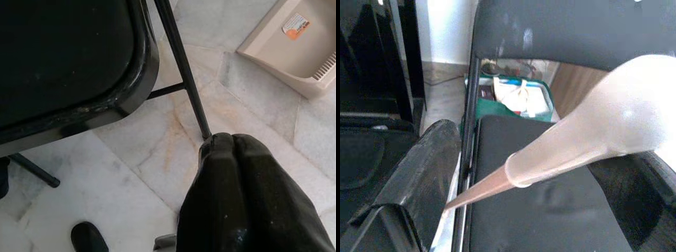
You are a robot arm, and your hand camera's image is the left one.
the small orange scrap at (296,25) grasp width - 4.3 cm
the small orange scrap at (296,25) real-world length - 6.1 cm
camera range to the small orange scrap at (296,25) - 64.2 cm
